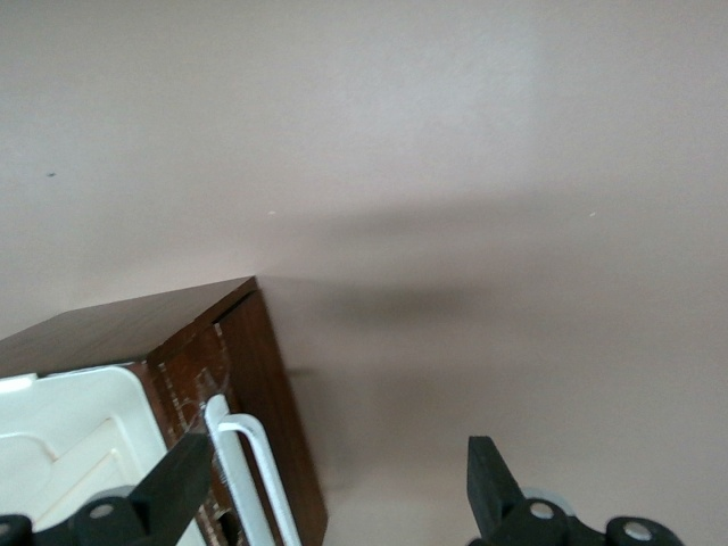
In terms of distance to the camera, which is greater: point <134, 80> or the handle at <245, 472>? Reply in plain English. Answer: That's point <134, 80>.
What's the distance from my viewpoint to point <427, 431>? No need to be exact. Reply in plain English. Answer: Approximately 54 centimetres.
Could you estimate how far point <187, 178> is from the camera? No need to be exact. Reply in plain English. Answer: 48 centimetres from the camera.
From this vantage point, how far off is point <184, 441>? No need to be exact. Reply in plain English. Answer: 14 centimetres from the camera.
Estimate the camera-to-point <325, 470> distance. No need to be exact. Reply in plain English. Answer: It's 58 centimetres away.
